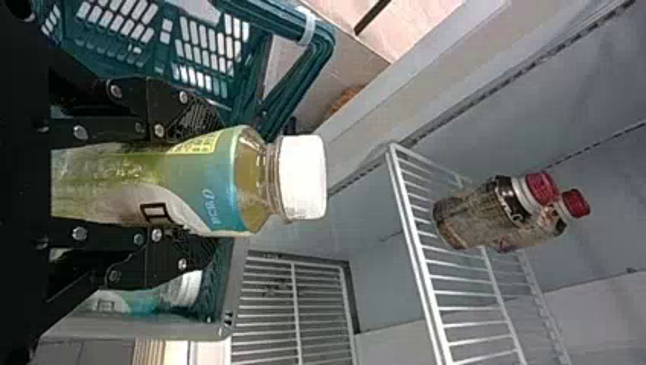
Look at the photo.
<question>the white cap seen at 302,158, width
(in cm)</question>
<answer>About 2.0 cm.</answer>
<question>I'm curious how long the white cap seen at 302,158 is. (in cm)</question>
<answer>About 3.7 cm.</answer>
